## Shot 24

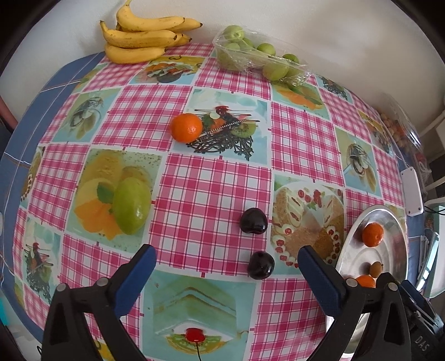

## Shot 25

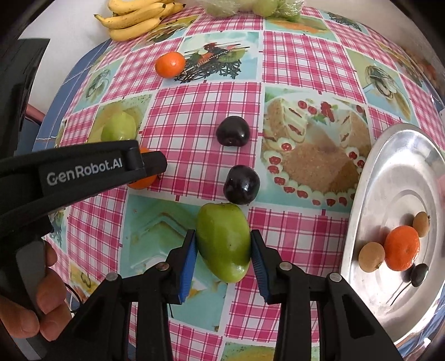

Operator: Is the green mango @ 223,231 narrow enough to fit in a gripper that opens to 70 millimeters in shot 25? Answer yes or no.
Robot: Yes
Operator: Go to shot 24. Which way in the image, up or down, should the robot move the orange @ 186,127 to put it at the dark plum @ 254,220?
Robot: Down
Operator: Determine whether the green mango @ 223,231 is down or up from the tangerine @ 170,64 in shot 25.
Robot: Down
